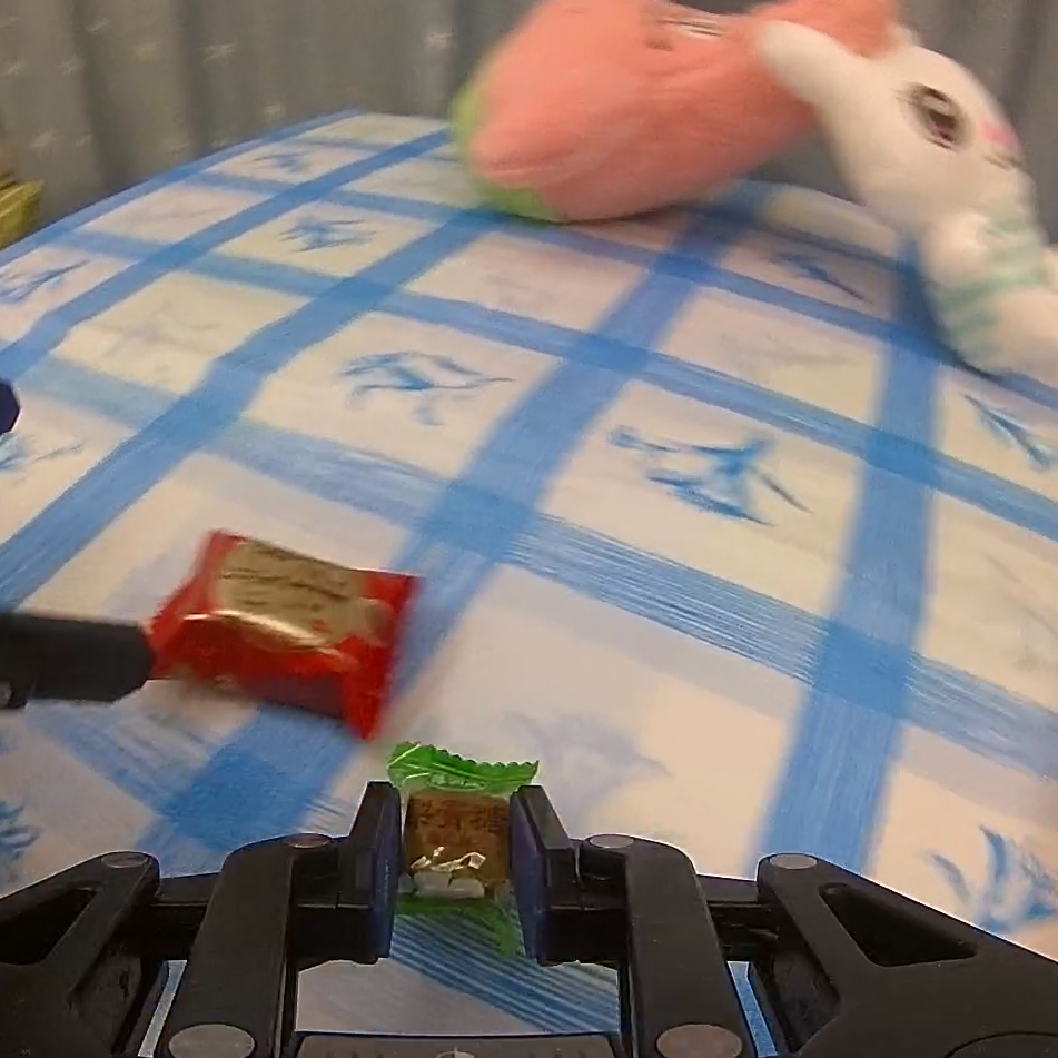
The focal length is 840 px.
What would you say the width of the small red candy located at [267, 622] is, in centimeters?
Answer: 4
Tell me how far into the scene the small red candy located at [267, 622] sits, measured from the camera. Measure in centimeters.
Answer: 18
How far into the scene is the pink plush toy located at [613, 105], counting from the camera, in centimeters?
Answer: 33
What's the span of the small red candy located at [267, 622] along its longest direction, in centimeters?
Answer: 5
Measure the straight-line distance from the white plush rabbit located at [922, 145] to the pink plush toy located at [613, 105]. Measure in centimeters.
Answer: 14
